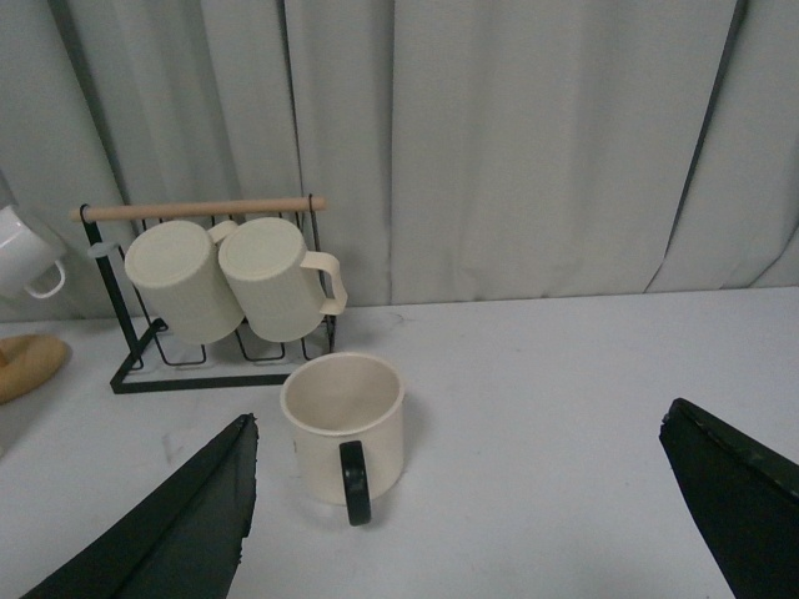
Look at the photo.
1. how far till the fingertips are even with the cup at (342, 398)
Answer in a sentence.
The axial distance from the jaws to the cup at (342, 398) is 26 cm.
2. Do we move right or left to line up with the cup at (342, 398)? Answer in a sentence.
The lateral correction needed for the cup at (342, 398) is to the left.
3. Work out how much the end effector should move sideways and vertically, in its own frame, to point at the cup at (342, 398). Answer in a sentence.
The sideways and vertical offset from the gripper's axis to the cup at (342, 398) is 6 cm left and 22 cm down.
